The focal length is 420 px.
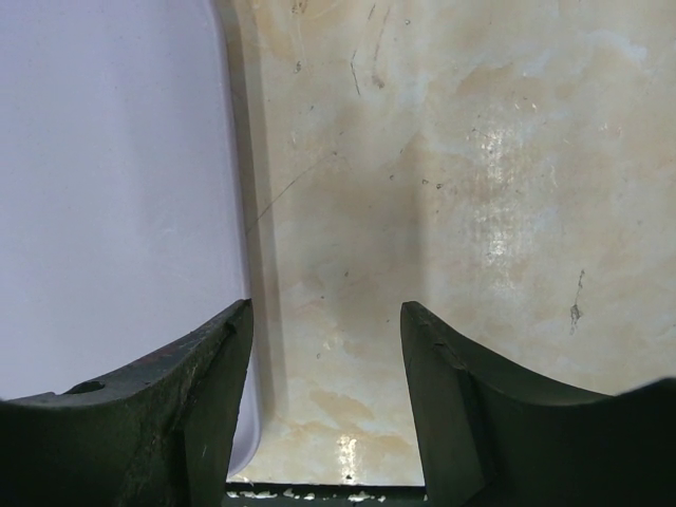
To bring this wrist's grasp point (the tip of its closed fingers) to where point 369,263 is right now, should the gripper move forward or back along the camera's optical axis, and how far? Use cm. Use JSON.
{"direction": "forward", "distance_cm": 1.9}

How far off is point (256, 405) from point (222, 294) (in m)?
0.054

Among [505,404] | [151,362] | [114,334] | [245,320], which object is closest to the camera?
[505,404]

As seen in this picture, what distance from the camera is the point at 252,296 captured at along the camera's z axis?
0.584ft

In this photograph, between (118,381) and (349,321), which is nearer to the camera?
(118,381)

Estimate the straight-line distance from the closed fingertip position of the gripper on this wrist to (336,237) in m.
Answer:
0.034

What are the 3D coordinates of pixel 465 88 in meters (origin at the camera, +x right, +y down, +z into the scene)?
(0.046, -0.061, 0.148)

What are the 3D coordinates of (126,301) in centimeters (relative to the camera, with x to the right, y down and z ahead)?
(-9.5, 2.0, 18.4)

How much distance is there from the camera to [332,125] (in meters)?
0.157

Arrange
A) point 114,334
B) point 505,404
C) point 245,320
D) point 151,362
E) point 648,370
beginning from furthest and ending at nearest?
point 114,334, point 648,370, point 245,320, point 151,362, point 505,404

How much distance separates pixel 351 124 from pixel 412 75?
2.8cm

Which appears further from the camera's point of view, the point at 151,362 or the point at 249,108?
the point at 249,108

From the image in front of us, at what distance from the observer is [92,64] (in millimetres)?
160

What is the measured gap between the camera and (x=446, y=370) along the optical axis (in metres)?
0.092

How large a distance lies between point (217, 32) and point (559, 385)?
0.157 metres

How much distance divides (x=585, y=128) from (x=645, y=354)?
93mm

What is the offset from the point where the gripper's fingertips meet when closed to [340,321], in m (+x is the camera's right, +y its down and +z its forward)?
(0.005, 0.007, 0.027)

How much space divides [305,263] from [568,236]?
103 mm

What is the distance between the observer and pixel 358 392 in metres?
0.184

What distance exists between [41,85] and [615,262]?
9.30 inches

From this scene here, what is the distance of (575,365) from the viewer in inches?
6.63

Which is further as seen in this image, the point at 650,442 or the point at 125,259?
the point at 125,259

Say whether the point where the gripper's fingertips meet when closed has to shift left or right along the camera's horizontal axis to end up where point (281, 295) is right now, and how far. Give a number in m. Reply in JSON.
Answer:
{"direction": "left", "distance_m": 0.020}

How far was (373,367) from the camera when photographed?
180 mm

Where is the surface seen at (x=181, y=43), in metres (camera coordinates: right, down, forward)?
(-0.059, -0.080, 0.154)

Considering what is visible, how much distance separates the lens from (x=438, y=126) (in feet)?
0.499

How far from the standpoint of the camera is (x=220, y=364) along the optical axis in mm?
107
